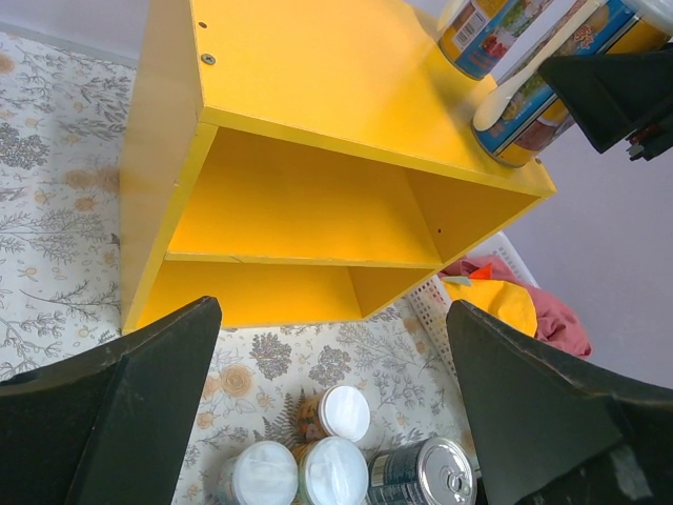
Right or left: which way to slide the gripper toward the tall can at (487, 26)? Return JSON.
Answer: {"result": "right"}
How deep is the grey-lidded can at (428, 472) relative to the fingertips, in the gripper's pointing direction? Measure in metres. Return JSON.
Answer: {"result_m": 0.023}
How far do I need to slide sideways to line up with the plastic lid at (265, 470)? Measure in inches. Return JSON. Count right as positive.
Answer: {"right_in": -2.7}
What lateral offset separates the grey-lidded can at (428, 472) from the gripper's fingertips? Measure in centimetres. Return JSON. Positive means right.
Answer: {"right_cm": 10.3}
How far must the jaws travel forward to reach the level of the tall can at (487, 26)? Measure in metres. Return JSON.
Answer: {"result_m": 0.341}
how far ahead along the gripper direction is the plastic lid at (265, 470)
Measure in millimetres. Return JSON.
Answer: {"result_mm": 14}
